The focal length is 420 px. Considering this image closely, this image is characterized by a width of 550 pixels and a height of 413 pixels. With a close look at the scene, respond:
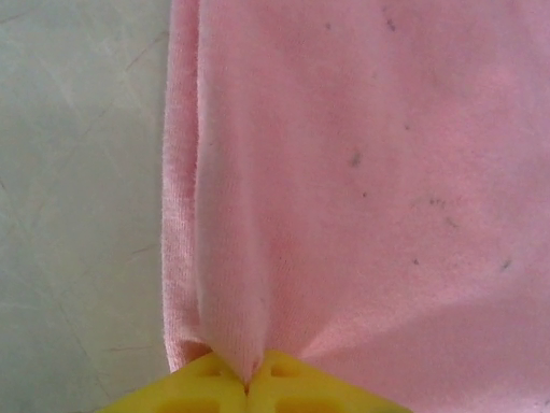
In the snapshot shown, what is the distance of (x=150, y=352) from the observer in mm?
90

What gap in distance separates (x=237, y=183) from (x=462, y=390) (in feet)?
0.283

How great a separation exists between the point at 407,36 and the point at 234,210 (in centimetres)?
6.0

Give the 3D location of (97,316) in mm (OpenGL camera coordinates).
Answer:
(-37, -23, -85)

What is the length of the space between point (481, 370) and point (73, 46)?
0.129 m

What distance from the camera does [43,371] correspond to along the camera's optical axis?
0.266 ft

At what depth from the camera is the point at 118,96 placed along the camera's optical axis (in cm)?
8.3

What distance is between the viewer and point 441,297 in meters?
0.113

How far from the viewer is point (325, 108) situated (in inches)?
3.77

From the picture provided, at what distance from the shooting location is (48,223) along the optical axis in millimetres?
79

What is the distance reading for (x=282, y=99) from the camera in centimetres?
9.2

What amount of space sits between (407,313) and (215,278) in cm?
5.3

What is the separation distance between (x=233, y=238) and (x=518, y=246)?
0.086 metres

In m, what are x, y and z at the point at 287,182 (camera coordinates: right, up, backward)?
(0.003, 0.005, -0.093)

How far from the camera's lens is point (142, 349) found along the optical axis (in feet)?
0.293

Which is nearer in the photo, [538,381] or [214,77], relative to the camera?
[214,77]

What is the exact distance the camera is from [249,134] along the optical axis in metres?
0.088

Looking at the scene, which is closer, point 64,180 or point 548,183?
point 64,180

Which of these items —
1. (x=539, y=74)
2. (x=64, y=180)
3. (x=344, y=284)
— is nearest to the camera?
(x=64, y=180)

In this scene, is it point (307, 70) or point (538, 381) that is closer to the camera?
point (307, 70)

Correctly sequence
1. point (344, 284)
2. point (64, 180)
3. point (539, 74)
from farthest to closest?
point (539, 74) > point (344, 284) > point (64, 180)

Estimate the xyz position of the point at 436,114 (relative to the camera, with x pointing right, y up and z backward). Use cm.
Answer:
(4.0, 2.3, -10.9)
